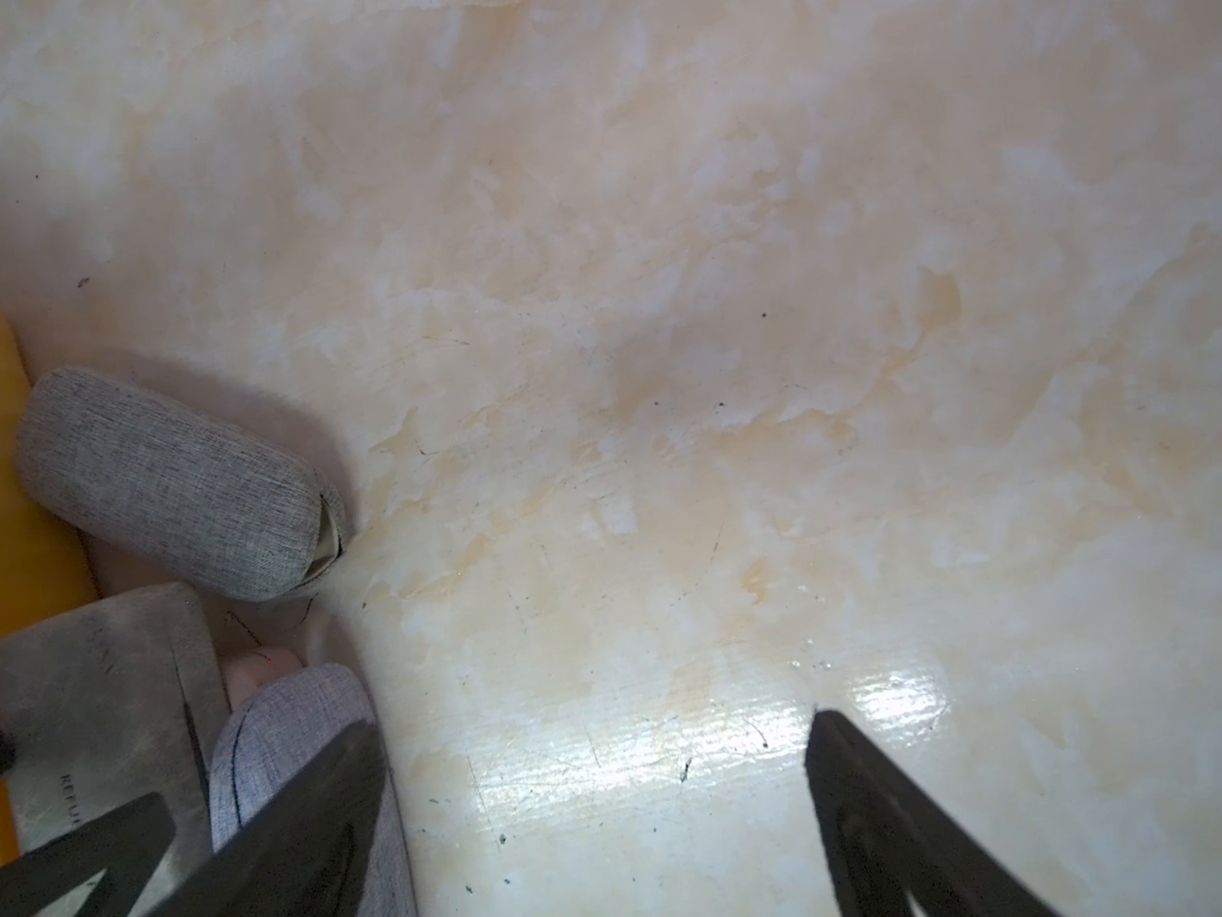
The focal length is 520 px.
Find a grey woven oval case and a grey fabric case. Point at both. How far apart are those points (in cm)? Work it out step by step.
Grey woven oval case: at (154, 476), depth ≈ 21.3 cm
Grey fabric case: at (107, 690), depth ≈ 18.5 cm
Gap in the image plane ≈ 7.0 cm
Depth gap = 21.3 - 18.5 = 2.8 cm
Total distance = √(gap in the image plane² + depth gap²) = √(7.0² + 2.8²) = 7.5 cm
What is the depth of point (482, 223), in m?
0.229
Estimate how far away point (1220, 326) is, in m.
0.176
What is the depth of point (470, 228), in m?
0.230
